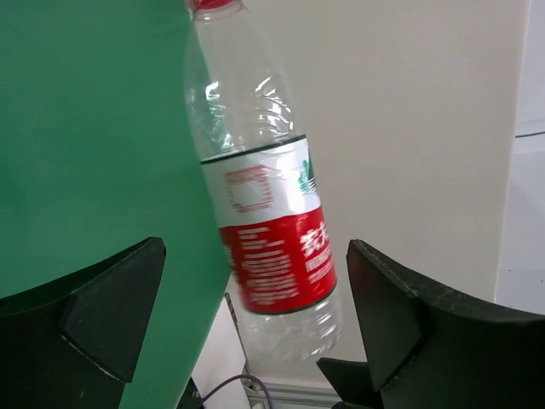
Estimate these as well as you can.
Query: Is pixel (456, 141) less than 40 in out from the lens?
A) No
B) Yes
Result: B) Yes
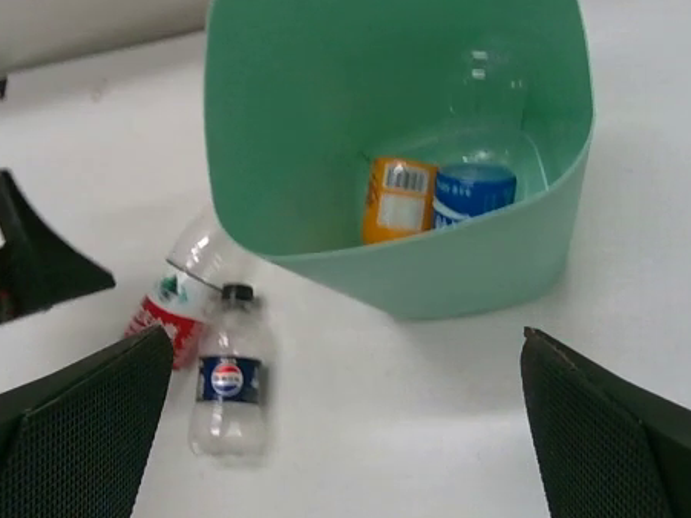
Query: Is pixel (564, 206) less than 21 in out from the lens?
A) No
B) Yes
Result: B) Yes
